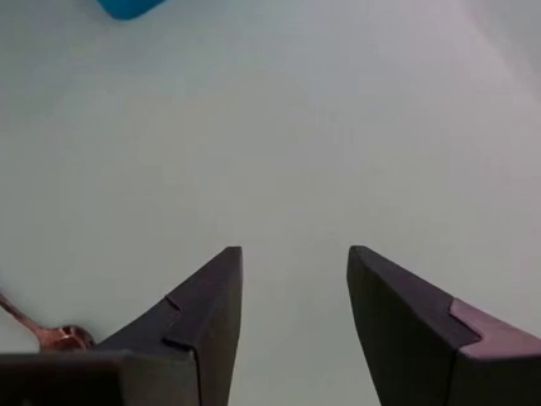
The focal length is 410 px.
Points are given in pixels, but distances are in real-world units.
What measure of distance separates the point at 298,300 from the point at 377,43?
18.2 centimetres

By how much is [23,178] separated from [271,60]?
0.614ft

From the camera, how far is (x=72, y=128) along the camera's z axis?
284 mm

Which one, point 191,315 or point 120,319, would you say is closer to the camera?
point 191,315

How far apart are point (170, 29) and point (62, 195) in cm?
14.0

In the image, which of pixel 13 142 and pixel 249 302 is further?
pixel 13 142

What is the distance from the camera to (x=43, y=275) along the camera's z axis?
0.257 meters

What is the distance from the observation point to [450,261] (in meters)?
0.245

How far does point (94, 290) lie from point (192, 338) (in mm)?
218

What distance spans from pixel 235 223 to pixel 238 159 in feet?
0.138

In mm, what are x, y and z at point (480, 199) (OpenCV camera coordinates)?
(129, -2, 254)

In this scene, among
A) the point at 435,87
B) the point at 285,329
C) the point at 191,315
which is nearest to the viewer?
the point at 191,315

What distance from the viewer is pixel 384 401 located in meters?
0.086

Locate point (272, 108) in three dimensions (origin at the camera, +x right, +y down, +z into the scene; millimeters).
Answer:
(1, -64, 279)

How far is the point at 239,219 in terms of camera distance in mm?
260

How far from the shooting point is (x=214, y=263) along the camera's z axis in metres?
0.093

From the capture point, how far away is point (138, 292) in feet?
0.824

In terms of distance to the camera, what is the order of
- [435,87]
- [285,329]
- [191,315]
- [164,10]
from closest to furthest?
[191,315] < [285,329] < [435,87] < [164,10]

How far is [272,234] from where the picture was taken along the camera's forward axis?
0.840 ft

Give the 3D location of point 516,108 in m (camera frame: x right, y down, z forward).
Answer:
(0.159, -0.061, 0.268)

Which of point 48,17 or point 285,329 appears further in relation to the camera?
point 48,17

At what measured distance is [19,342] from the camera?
0.247 metres
